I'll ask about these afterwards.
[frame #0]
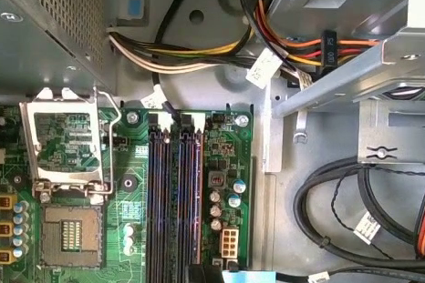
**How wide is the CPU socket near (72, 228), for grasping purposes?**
41 mm

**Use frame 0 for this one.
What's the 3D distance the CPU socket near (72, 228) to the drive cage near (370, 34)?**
222 mm

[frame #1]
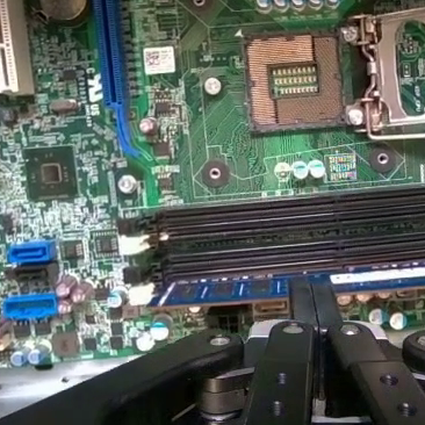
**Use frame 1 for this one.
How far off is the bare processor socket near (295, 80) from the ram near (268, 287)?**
88 mm

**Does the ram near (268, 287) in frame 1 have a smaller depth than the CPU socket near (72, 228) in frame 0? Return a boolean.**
true

